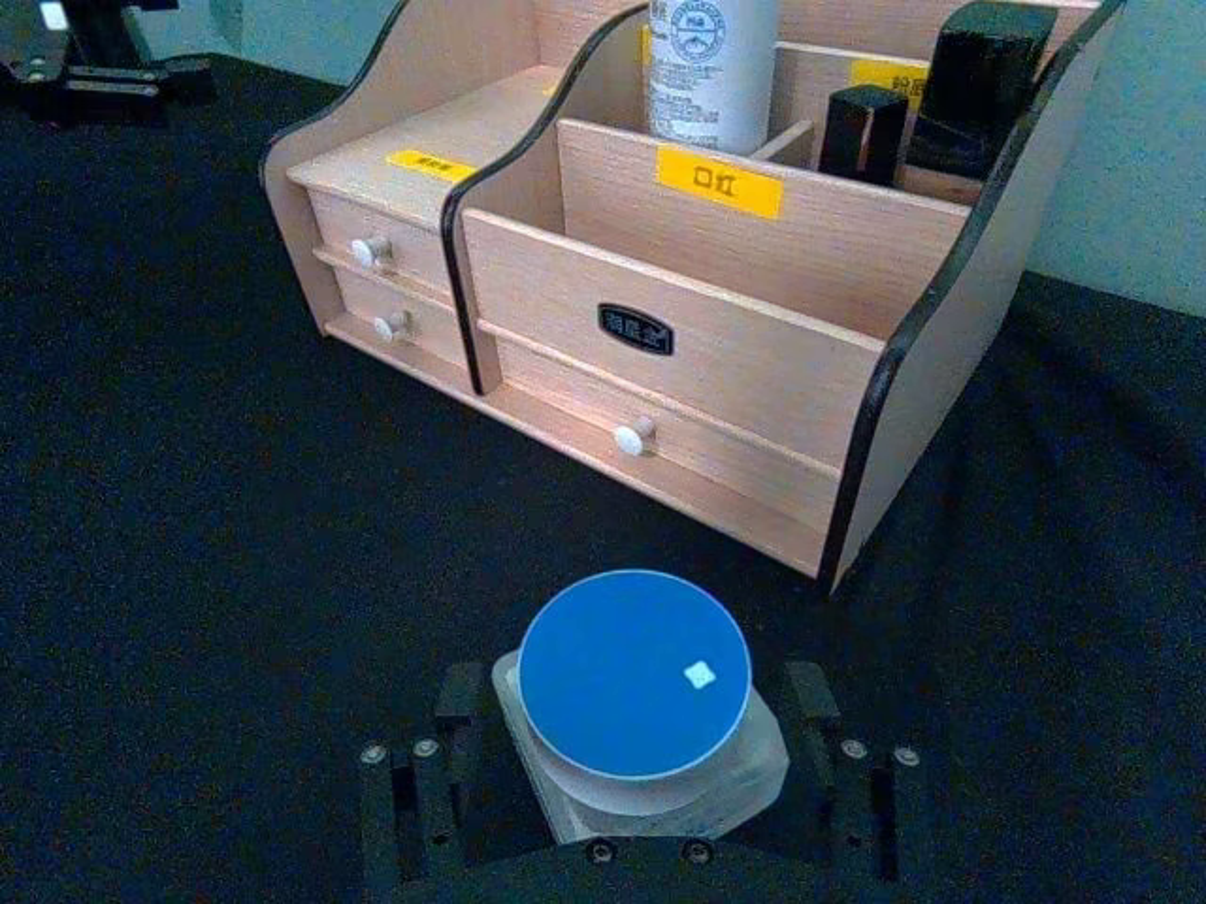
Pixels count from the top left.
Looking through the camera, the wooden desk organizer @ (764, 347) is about 0.218 m away.
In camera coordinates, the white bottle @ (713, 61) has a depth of 0.246 m.
